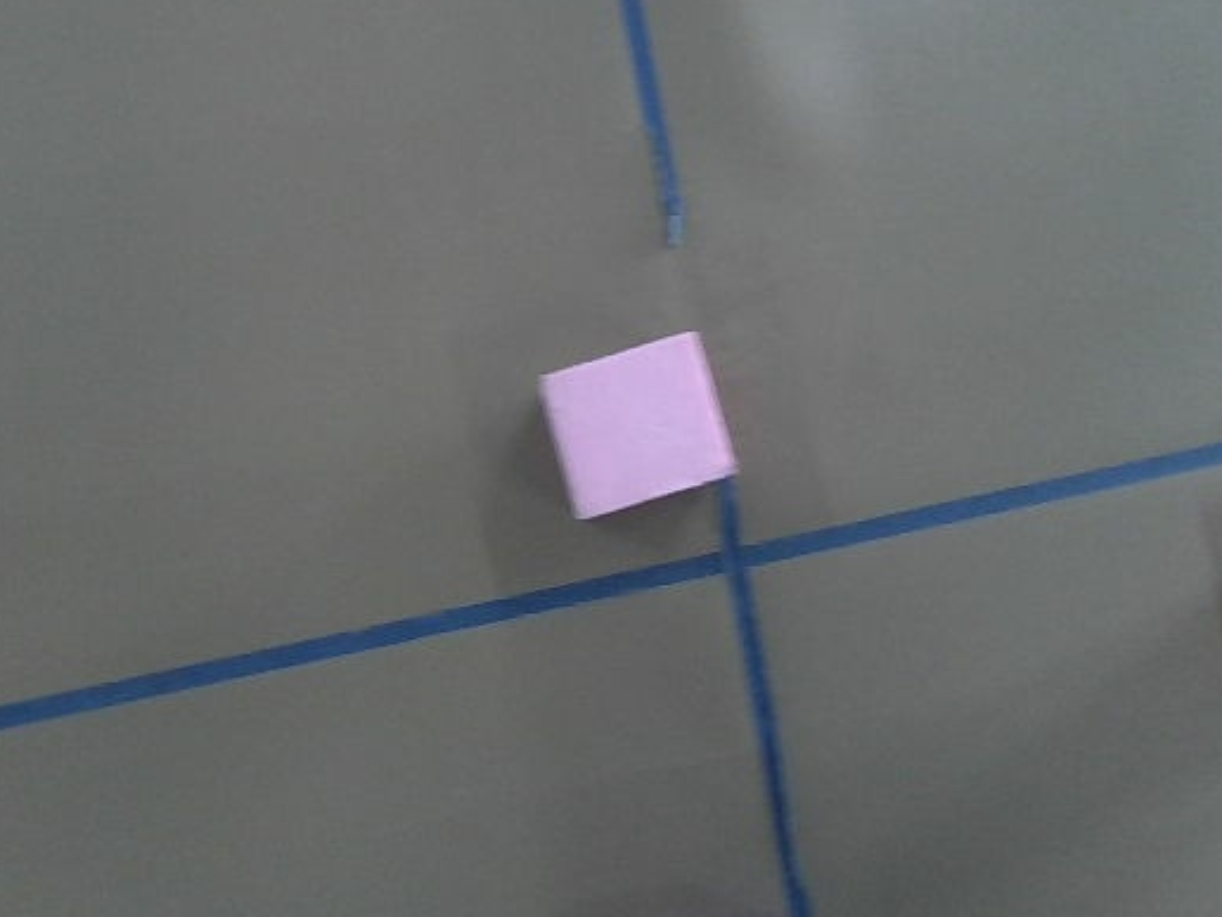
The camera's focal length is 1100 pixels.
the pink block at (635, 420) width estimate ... 6.5 cm
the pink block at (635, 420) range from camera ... 43.2 cm
